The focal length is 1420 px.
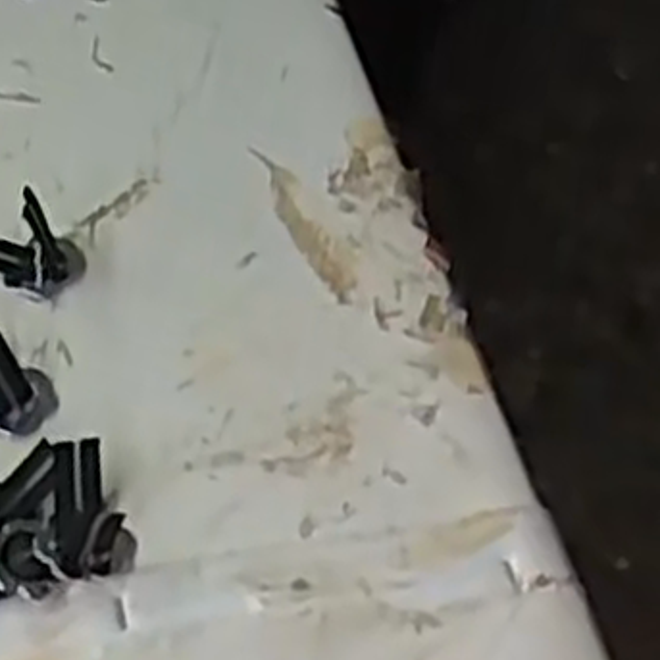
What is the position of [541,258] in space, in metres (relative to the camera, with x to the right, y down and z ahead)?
(0.208, -0.071, 1.418)

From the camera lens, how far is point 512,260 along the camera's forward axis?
55.56 inches

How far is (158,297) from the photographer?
1.474 feet

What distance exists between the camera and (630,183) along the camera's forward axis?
149.4 centimetres

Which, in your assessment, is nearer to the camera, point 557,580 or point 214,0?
point 557,580

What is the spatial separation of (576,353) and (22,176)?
3.039ft

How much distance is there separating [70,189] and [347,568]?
0.553 ft

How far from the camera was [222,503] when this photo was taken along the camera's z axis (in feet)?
1.327

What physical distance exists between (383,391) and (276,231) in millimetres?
72

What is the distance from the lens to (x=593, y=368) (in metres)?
1.291

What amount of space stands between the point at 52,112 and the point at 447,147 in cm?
102.8

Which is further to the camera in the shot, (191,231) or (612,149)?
(612,149)

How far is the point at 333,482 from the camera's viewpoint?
1.335ft

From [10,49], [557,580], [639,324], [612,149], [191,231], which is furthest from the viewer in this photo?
[612,149]

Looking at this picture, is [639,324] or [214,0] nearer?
[214,0]

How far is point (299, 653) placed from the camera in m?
0.374

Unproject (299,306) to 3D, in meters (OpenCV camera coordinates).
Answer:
(-0.010, -0.007, 0.446)

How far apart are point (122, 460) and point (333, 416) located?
0.063 metres

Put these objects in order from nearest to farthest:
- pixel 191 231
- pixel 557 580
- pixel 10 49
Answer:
pixel 557 580 → pixel 191 231 → pixel 10 49

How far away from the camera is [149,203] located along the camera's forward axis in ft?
1.555

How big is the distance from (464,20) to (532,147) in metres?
0.155

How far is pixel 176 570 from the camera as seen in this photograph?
391mm

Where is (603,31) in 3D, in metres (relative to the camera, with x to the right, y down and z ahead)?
(0.294, -0.322, 1.537)
